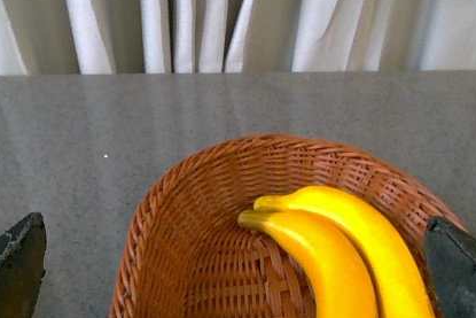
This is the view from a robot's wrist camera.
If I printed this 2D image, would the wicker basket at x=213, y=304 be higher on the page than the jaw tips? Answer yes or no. No.
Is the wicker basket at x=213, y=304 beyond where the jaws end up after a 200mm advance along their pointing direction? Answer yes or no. No.
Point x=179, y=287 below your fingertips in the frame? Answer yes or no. Yes.
